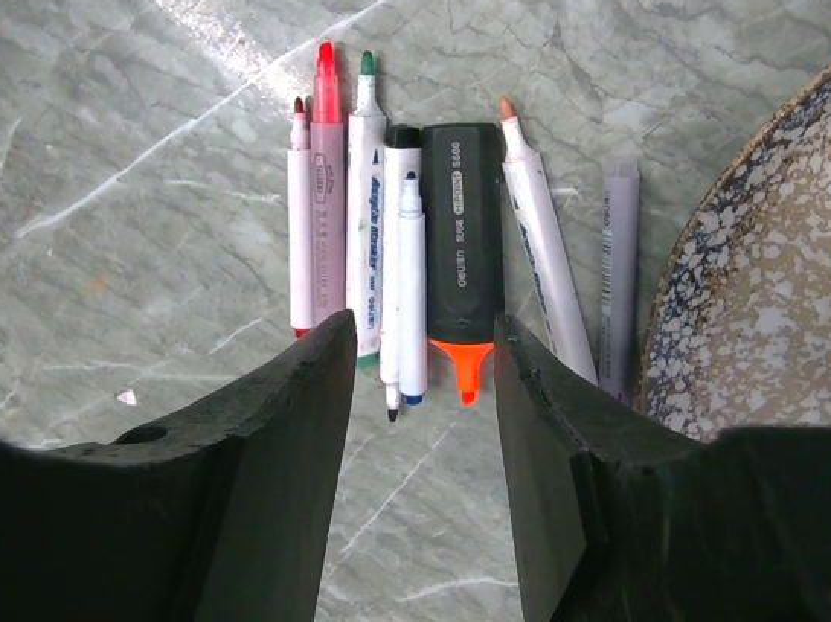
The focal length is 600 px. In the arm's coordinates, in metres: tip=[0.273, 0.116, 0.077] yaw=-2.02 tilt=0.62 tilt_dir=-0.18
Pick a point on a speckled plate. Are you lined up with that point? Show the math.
Speckled plate: at (792, 278)
Going straight down, the gripper lands at: (457, 266)
Error right in the picture ≈ 0.105 m
Error up in the picture ≈ -0.001 m
Picture right, in the arm's axes = (cos(yaw), sin(yaw)) = (cos(-2.02), sin(-2.02)) = (-0.434, -0.901)
Picture up, in the arm's axes = (-sin(yaw), cos(yaw)) = (0.901, -0.434)
Move = error right · picture right + error up · picture up = 0.105 · (-0.434, -0.901) + (-0.001) · (0.901, -0.434) = (-0.046, -0.094) m
Goal = tip + move = (0.273, 0.116) + (-0.046, -0.094) = (0.227, 0.022) m
Distance to move = √((-0.046)² + (-0.094)²) = 0.105 m
Lined up (within 0.02 m)? 0.105 ≥ 0.02, so no
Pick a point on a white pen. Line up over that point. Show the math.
White pen: at (368, 122)
Going straight down, the gripper lands at: (457, 266)
Error right in the picture ≈ -0.031 m
Error up in the picture ≈ 0.045 m
Picture right, in the arm's axes = (cos(yaw), sin(yaw)) = (cos(-2.02), sin(-2.02)) = (-0.434, -0.901)
Picture up, in the arm's axes = (-sin(yaw), cos(yaw)) = (0.901, -0.434)
Move = error right · picture right + error up · picture up = -0.031 · (-0.434, -0.901) + 0.045 · (0.901, -0.434) = (0.054, 0.008) m
Goal = tip + move = (0.273, 0.116) + (0.054, 0.008) = (0.327, 0.124) m
Distance to move = √(0.054² + 0.008²) = 0.055 m
Lined up before moving (within 0.02 m)? 0.055 ≥ 0.02, so no
